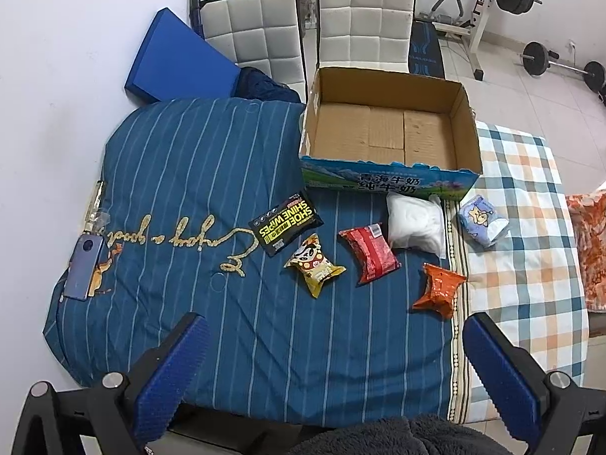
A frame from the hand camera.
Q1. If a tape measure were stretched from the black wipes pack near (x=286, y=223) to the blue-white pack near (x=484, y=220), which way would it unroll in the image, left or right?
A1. Right.

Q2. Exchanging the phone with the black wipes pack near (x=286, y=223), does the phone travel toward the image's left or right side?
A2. Right.

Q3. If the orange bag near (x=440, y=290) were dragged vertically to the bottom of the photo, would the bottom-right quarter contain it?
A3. Yes.

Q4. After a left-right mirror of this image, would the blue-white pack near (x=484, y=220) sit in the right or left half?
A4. Left.

